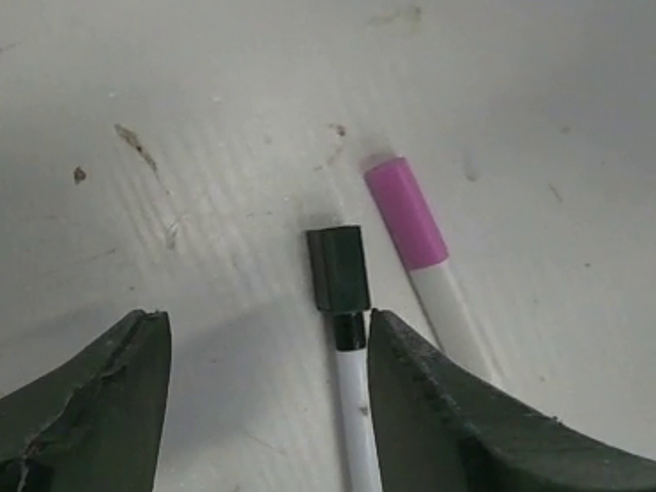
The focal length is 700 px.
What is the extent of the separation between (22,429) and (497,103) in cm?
17.2

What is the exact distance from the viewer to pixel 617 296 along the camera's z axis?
0.229 metres

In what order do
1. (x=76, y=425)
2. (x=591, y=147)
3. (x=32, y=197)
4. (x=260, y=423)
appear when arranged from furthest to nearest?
1. (x=591, y=147)
2. (x=260, y=423)
3. (x=32, y=197)
4. (x=76, y=425)

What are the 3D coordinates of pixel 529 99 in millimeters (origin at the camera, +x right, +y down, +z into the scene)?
(61, -45, 217)

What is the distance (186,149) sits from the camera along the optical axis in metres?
0.182

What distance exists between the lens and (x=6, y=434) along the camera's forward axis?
7.8cm

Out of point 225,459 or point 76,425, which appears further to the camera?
point 225,459

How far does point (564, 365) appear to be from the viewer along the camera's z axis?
0.222 metres

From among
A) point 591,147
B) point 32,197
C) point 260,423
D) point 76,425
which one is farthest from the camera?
point 591,147

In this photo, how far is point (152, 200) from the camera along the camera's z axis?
179mm

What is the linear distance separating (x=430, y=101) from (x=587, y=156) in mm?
56

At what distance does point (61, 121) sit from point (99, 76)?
0.60 inches

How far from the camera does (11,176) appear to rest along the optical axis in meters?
0.167

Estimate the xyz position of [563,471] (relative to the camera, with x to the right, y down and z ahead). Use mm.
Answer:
(23, 22, 69)

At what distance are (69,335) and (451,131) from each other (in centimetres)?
12.2

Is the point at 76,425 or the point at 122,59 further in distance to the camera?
the point at 122,59

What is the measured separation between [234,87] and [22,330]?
3.31 inches

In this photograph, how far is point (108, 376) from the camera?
0.100m

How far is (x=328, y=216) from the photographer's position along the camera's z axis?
19.5 centimetres

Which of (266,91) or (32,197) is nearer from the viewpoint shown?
(32,197)

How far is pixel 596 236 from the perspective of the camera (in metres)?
0.226

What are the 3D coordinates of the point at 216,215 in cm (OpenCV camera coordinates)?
(-3.0, -0.8, 18.5)

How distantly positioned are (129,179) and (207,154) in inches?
0.85
